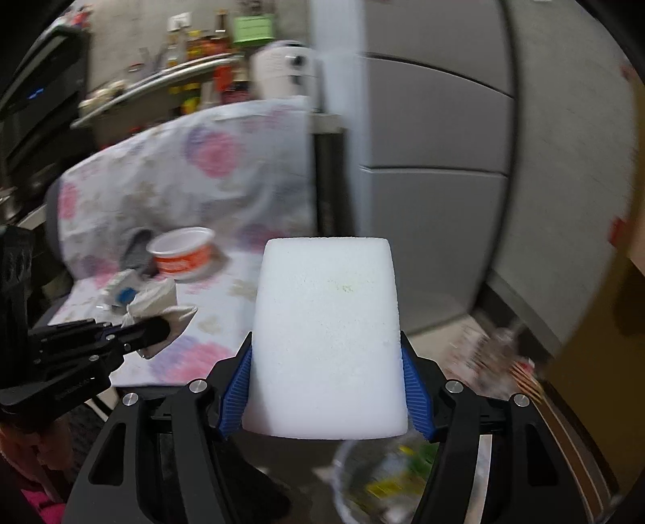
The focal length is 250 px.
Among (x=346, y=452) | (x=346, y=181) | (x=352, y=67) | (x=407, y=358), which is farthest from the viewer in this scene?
(x=346, y=181)

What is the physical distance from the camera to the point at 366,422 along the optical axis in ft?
0.277

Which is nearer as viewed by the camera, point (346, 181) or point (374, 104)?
point (374, 104)

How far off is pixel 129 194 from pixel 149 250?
0.178 m

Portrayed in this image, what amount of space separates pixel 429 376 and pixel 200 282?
47.3cm

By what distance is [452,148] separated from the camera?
0.517m

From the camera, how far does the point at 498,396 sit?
0.552 meters

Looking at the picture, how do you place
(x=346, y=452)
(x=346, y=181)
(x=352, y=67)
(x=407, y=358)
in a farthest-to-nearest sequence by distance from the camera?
(x=346, y=181)
(x=352, y=67)
(x=346, y=452)
(x=407, y=358)

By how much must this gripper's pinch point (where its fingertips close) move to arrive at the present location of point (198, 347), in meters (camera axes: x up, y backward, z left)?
(-0.065, -0.176, 0.178)

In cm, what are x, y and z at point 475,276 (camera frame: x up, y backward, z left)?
(-0.7, -81.6, -56.8)

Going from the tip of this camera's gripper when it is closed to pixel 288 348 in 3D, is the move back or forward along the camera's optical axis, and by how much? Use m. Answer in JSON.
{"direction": "back", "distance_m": 0.026}

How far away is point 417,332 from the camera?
0.890 meters

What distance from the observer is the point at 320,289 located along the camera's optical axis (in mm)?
118

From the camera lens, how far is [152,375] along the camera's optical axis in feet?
0.847

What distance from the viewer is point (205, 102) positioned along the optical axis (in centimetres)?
65.6

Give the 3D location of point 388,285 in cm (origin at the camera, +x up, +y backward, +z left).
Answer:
(-0.5, -11.8, -3.1)

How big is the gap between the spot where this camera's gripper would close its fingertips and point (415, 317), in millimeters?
783

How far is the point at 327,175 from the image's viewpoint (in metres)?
0.652

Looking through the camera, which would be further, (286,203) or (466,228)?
(466,228)

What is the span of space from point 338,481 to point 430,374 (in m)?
0.355

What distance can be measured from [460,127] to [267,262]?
0.640 meters

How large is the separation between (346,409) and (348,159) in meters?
0.645

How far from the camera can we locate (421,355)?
0.804 meters

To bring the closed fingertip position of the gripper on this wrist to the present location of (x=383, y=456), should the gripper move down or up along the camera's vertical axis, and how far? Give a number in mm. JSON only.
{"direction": "down", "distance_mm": 361}

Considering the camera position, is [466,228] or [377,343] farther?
[466,228]

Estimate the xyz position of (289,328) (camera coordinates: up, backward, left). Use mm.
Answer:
(-24, -108, 16)

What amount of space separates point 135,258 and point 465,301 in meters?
1.099
